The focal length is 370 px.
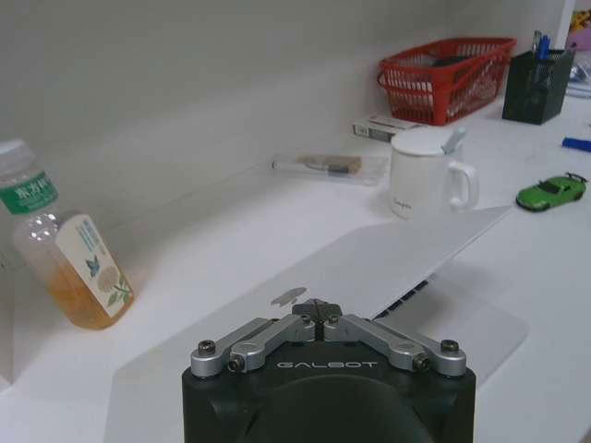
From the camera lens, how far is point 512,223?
43.2 centimetres

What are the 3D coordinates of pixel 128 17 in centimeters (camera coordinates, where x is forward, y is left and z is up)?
(48.7, 22.6, 28.3)

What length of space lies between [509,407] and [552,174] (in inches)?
14.96

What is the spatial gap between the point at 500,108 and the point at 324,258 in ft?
1.856

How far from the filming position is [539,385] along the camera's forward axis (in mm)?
272

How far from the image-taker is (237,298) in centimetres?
40.3

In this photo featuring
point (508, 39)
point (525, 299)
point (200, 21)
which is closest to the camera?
point (525, 299)

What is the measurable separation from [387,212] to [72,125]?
0.450 m

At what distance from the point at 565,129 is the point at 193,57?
2.049 feet

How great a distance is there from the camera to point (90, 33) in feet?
1.544

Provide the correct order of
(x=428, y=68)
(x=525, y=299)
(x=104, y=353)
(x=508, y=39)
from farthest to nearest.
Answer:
(x=508, y=39) → (x=428, y=68) → (x=104, y=353) → (x=525, y=299)

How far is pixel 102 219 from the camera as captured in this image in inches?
22.45

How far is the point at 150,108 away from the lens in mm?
548

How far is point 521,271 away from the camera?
0.368 m

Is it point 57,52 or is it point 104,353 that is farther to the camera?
point 57,52

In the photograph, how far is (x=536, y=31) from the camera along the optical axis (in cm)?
69.2

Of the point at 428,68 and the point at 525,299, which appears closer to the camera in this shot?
the point at 525,299

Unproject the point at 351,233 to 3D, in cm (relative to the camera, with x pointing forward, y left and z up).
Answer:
(46.9, -7.0, -0.9)

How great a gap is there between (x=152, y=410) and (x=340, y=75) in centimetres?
65.1

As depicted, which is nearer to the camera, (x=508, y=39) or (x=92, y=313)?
(x=92, y=313)

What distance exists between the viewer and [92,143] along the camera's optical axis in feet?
1.713

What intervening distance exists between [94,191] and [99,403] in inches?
13.28

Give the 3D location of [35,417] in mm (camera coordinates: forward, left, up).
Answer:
(319, 231, -169)
